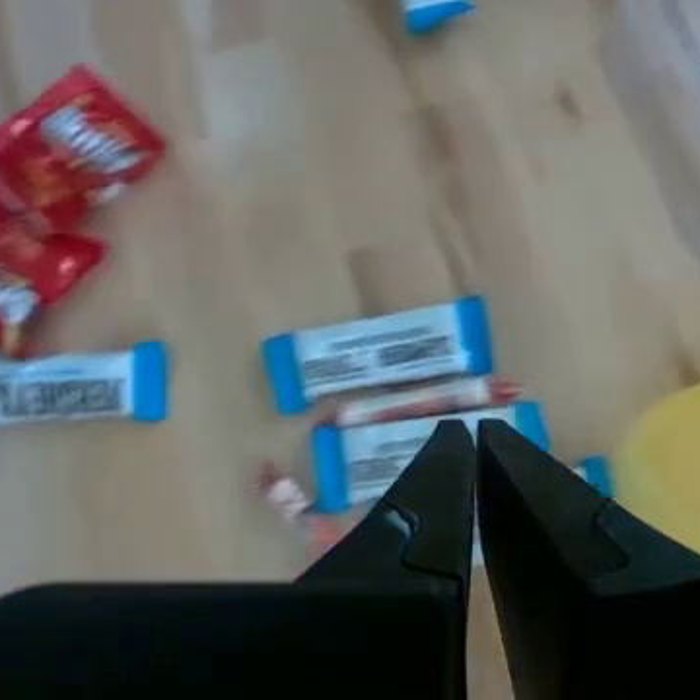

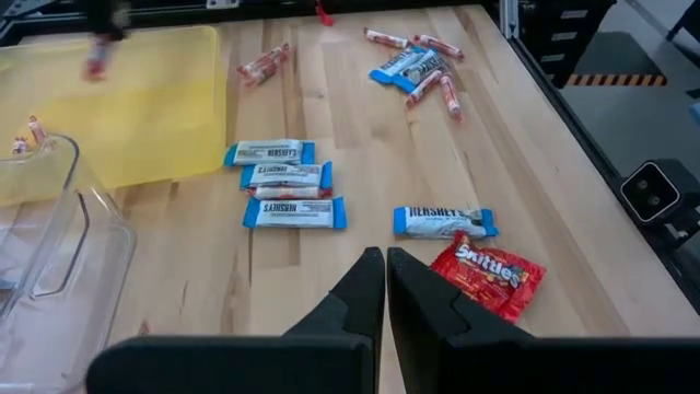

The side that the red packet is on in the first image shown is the left.
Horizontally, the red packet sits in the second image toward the right.
